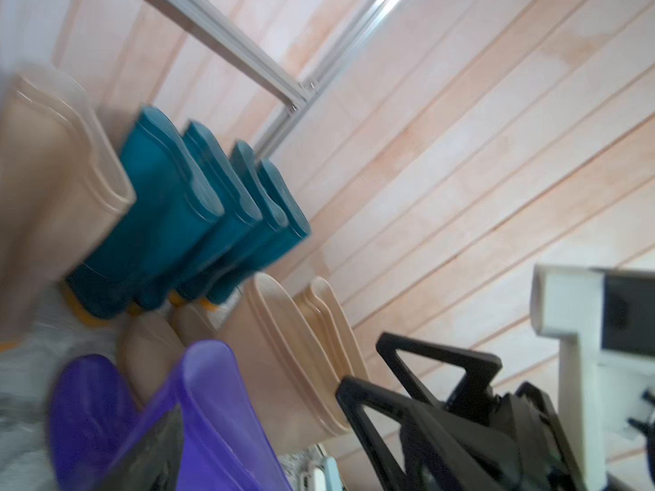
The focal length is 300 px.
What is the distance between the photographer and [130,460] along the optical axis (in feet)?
0.214

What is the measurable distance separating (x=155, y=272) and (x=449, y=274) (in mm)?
491

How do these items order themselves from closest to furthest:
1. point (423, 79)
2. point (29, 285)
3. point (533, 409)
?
point (533, 409) → point (29, 285) → point (423, 79)

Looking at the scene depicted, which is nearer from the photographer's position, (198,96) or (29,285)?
(29,285)

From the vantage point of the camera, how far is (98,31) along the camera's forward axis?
1.210 ft

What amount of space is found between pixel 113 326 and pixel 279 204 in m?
0.302

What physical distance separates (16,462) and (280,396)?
0.915 ft

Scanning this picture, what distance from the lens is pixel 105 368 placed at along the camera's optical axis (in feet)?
1.094

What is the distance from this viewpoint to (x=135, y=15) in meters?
0.384

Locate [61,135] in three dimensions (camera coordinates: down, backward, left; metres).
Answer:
(-0.085, -0.221, 0.219)

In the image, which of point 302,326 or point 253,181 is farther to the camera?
point 253,181

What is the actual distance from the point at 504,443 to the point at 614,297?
0.250 ft

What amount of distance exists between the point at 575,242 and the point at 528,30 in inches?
12.68

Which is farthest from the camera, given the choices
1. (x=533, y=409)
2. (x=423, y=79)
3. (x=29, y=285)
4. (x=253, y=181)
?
(x=423, y=79)

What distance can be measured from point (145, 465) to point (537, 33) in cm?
68.7

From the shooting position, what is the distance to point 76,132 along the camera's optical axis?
0.732 feet

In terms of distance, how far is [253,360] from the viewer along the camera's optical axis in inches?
11.06

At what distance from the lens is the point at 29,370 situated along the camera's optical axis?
0.305 meters

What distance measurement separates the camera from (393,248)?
0.616 meters

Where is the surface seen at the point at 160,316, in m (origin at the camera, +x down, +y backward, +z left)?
(0.107, -0.450, 0.271)

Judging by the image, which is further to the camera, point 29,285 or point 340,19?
point 340,19

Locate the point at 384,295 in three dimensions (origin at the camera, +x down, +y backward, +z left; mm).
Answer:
(97, -623, -111)

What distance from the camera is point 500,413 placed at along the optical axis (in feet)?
0.568
